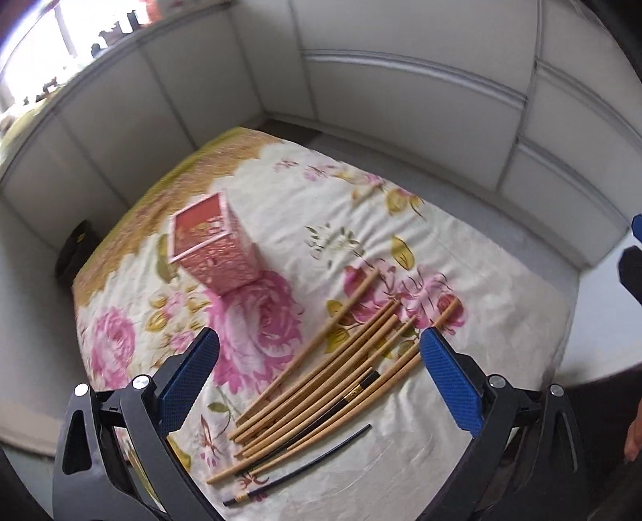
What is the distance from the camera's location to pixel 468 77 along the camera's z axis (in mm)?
378

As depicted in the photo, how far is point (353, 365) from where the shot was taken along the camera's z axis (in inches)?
9.38

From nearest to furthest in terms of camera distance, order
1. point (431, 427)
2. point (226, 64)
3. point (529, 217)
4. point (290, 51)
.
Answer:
1. point (431, 427)
2. point (529, 217)
3. point (290, 51)
4. point (226, 64)

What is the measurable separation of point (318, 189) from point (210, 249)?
0.216m

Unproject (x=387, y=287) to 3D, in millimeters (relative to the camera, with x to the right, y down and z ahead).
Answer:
(76, 29, 276)

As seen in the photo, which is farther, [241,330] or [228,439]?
[241,330]

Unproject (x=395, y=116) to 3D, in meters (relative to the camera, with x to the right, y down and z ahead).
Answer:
(0.228, -0.444, 0.637)

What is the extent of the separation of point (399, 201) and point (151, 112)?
0.993m

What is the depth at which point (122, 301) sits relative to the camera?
33.1 centimetres

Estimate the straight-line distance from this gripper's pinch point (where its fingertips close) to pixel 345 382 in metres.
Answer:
0.133

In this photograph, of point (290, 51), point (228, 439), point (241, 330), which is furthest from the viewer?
point (290, 51)

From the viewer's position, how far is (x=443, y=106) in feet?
1.624

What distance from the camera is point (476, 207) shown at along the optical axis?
687 millimetres

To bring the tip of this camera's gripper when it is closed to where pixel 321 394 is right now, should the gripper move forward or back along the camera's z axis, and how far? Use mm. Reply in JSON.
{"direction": "forward", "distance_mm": 97}

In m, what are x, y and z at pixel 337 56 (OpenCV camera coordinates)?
(0.050, -0.641, 0.570)

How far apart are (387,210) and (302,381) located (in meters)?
0.247

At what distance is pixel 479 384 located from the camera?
6.3cm

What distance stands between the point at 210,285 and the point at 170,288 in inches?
4.95

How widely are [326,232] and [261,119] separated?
42.97 inches

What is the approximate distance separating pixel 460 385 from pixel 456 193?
828 millimetres

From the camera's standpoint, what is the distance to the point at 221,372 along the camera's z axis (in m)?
0.256

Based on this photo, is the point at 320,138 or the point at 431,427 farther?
the point at 320,138

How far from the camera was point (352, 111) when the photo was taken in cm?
73.5

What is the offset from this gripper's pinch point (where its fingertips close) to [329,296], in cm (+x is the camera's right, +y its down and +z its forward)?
(1.0, 0.4, 15.4)

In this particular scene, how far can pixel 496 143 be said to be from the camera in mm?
458

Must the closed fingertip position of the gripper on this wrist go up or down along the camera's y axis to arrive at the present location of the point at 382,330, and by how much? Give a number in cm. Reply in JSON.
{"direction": "down", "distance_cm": 3.8}

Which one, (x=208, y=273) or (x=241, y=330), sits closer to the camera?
(x=208, y=273)
